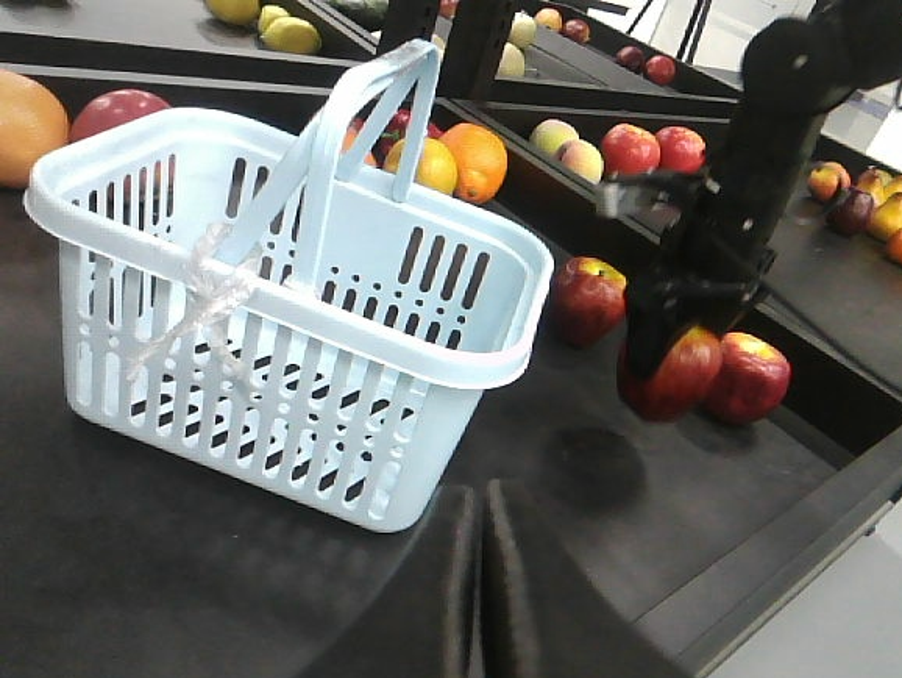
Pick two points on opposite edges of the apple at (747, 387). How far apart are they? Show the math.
True size ≈ 7.8 cm
Edge pixels: (736, 424), (761, 341)
Size in pixels = sqrt((761 - 736)^2 + (424 - 341)^2) = 87 px
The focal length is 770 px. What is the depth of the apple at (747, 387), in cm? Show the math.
Depth = focal length * true size / size in pixels = 770 * 7.8 / 87 = 69.0 cm
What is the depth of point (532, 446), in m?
0.59
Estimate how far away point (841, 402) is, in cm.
74.5
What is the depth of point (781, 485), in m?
0.66
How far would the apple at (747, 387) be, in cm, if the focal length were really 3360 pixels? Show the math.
Depth = focal length * true size / size in pixels = 3360 * 7.8 / 87 = 301.2 cm
